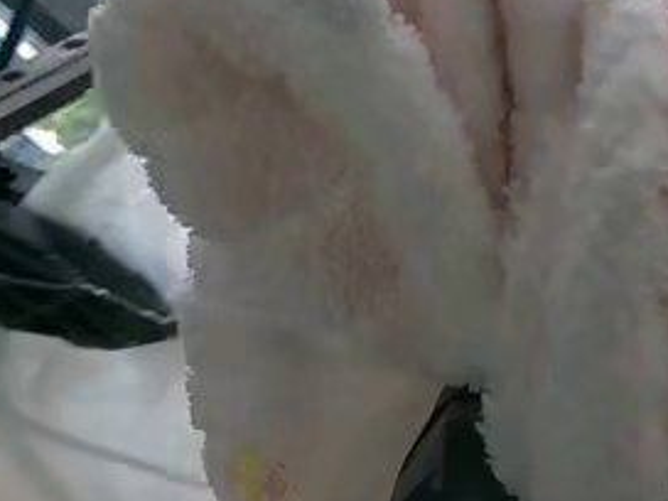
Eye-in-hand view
From where the picture was taken, the towel at x=629, y=141 is about 6.1 cm away.
The depth of point x=227, y=369 is 10.0 cm.
Of point x=25, y=94 and point x=217, y=6, the one in front from the camera's view is point x=217, y=6.
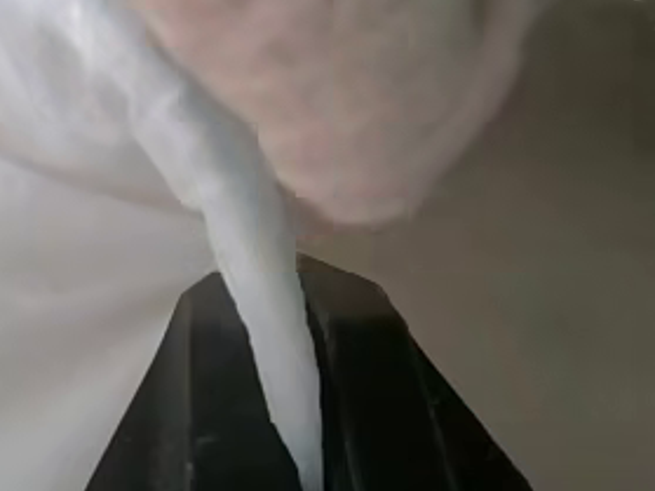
From where the picture was taken, point x=313, y=370 is about 6.8 cm away.
The depth of point x=386, y=344 is 7.1 cm.
